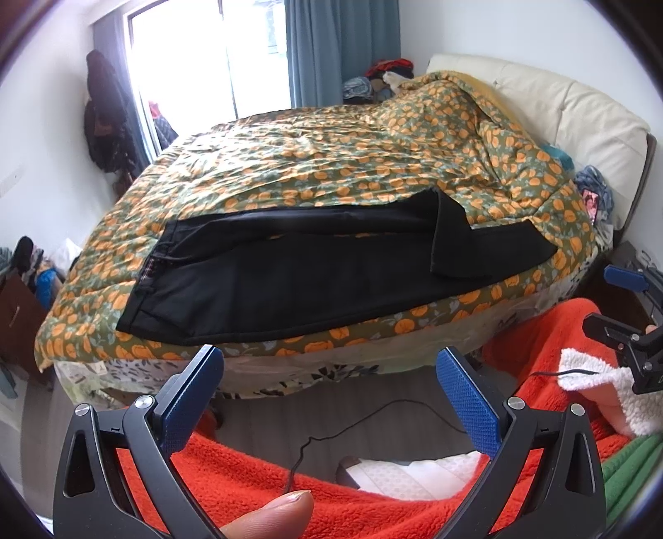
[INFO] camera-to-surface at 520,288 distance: 41.8 centimeters
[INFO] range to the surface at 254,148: 102.5 centimeters
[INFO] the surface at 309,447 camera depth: 62.8 centimeters
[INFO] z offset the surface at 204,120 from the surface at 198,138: 108.6 centimeters
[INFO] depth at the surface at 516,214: 54.6 centimeters
